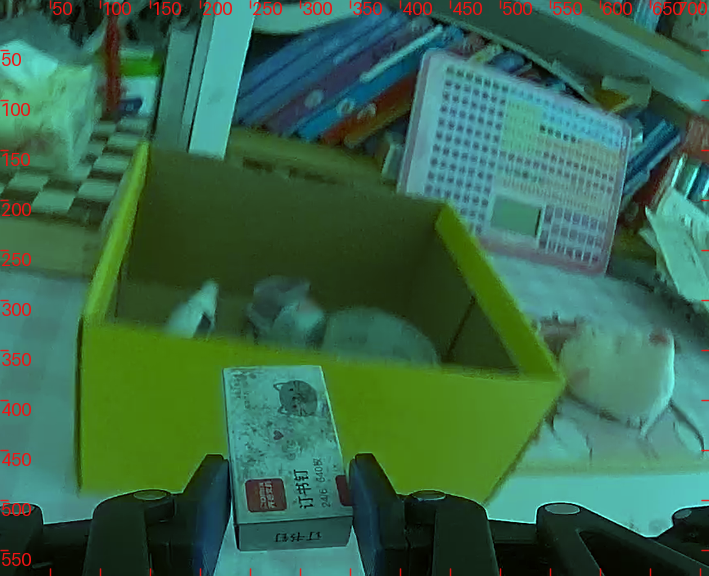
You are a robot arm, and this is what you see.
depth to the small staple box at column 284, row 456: 5.9 inches
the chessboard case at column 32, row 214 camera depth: 16.4 inches
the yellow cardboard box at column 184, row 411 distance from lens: 10.6 inches
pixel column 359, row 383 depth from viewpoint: 10.9 inches
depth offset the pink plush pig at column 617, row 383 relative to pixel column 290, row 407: 12.8 inches
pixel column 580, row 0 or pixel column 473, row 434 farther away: pixel column 580, row 0
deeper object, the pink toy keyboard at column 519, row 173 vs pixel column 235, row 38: the pink toy keyboard at column 519, row 173
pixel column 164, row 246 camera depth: 17.8 inches
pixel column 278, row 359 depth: 10.2 inches
